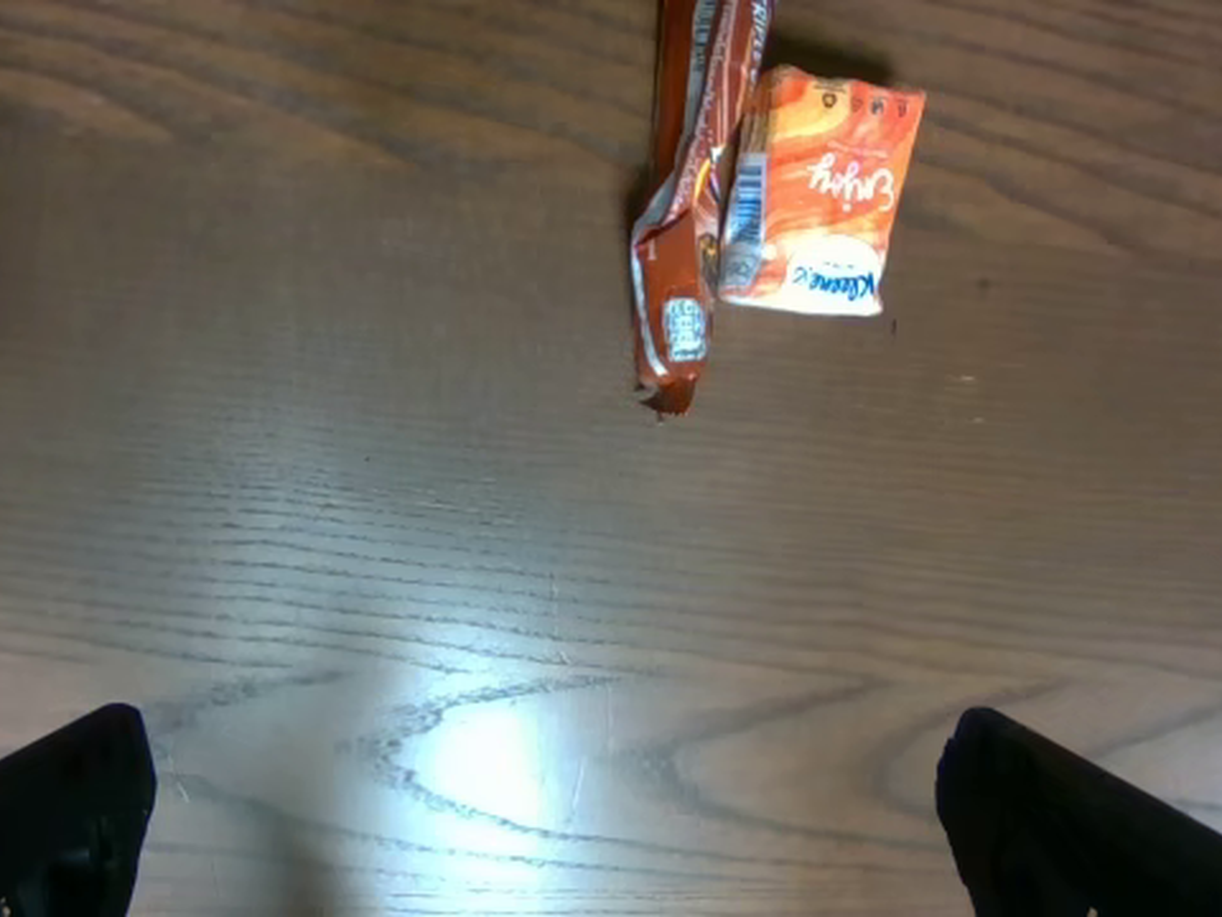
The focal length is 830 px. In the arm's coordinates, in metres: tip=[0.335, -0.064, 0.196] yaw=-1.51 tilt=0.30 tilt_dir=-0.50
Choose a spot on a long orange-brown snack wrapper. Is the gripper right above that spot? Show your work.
Long orange-brown snack wrapper: pixel (698, 154)
Spot straight below the gripper: (448, 439)
Offset right in the picture: about 0.074 m
Offset up in the picture: about 0.093 m
Picture right, in the arm's axes = (cos(yaw), sin(yaw)) = (cos(-1.51), sin(-1.51)) = (0.061, -0.998)
Picture up, in the arm's axes = (-sin(yaw), cos(yaw)) = (0.998, 0.061)
Move = offset right * picture right + offset up * picture up = 0.074 * (0.061, -0.998) + 0.093 * (0.998, 0.061) = (0.097, -0.068) m
Goal = tip + move = (0.335, -0.064) + (0.097, -0.068) = (0.432, -0.132) m
Length of the move = sqrt(0.097^2 + (-0.068)^2) = 0.118 m
Lined up (within 0.02 m)? 0.118 >= 0.02, so no
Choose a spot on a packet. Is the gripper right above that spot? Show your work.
Packet: pixel (828, 136)
Spot straight below the gripper: (448, 439)
Offset right in the picture: about 0.116 m
Offset up in the picture: about 0.100 m
Picture right, in the arm's axes = (cos(yaw), sin(yaw)) = (cos(-1.51), sin(-1.51)) = (0.061, -0.998)
Picture up, in the arm's axes = (-sin(yaw), cos(yaw)) = (0.998, 0.061)
Move = offset right * picture right + offset up * picture up = 0.116 * (0.061, -0.998) + 0.100 * (0.998, 0.061) = (0.107, -0.110) m
Goal = tip + move = (0.335, -0.064) + (0.107, -0.110) = (0.442, -0.174) m
Length of the move = sqrt(0.107^2 + (-0.110)^2) = 0.153 m
Lined up (within 0.02 m)? 0.153 >= 0.02, so no
